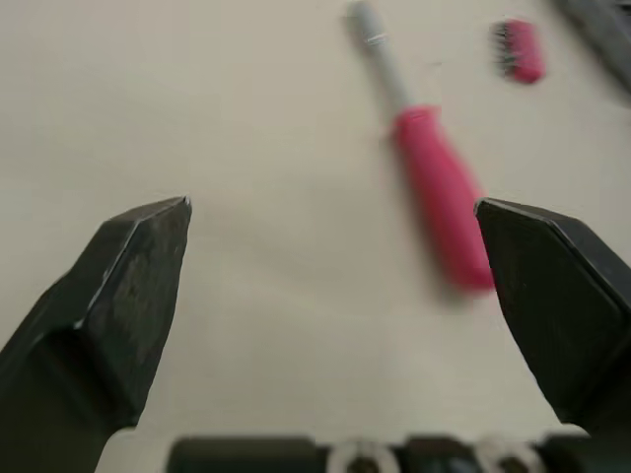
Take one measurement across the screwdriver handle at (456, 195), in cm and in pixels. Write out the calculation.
Physical span ≈ 2.2 cm
Endpoints: (422, 209), (475, 188)
Span in the image = √((475 - 422)² + (209 - 188)²) = 57 px
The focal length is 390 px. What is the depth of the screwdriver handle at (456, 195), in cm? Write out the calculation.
Distance = focal length · physical span / span in the image = 390 · 2.2 / 57 = 15.1 cm
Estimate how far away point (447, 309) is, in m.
0.134
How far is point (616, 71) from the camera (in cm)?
24.3
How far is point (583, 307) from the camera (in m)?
0.060
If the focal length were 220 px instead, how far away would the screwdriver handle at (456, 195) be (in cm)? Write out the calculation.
Distance = focal length · physical span / span in the image = 220 · 2.2 / 57 = 8.5 cm
